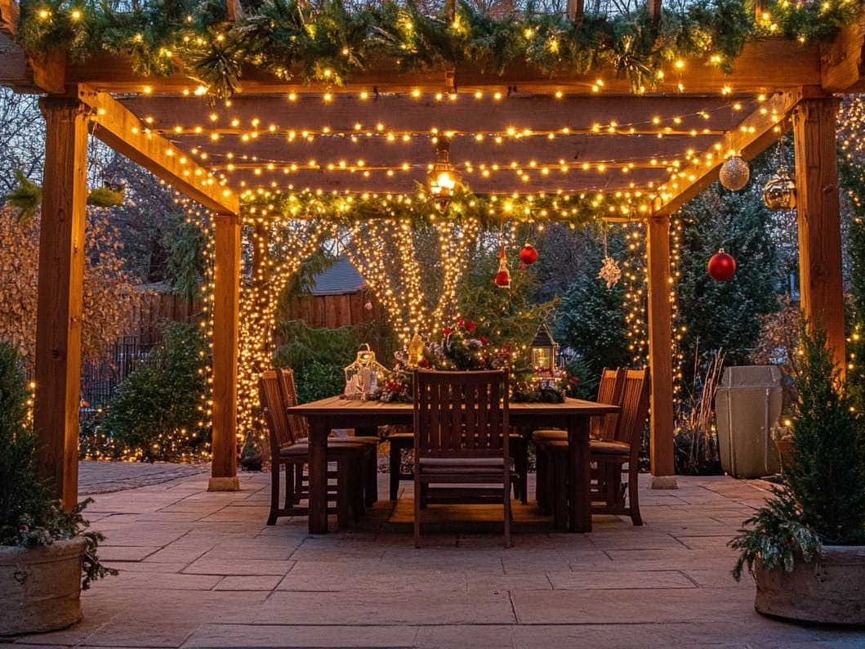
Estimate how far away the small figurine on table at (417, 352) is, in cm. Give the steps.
Endpoints: (416, 331), (412, 368)
Real size ≈ 26.2 cm
Size in pixels = sqrt((416 - 412)^2 + (368 - 331)^2) = 37 px
Focal length ≈ 910 px
Distance from the camera = focal length * real size / size in pixels = 910 * 26.2 / 37 = 644.4 cm
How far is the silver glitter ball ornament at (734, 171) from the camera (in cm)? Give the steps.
Endpoints: (734, 155), (734, 192)
Real size ≈ 20.7 cm
Size in pixels = 192 - 155 = 37 px
Distance from the camera = focal length * real size / size in pixels = 910 * 20.7 / 37 = 509.1 cm
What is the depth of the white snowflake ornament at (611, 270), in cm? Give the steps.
Endpoints: (609, 256), (609, 288)
Real size ≈ 29.1 cm
Size in pixels = 288 - 256 = 32 px
Distance from the camera = focal length * real size / size in pixels = 910 * 29.1 / 32 = 827.5 cm
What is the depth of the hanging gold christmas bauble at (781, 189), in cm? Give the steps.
Endpoints: (779, 168), (779, 211)
Real size ≈ 23.1 cm
Size in pixels = 211 - 168 = 43 px
Distance from the camera = focal length * real size / size in pixels = 910 * 23.1 / 43 = 488.9 cm
